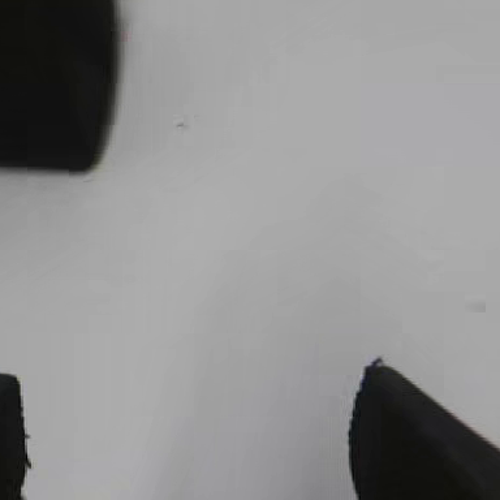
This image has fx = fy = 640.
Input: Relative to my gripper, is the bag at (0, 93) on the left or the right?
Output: left
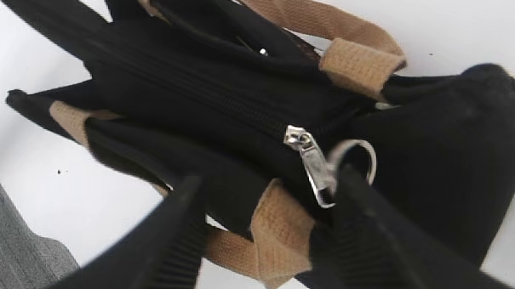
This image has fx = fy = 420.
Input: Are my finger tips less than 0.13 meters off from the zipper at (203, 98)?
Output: yes
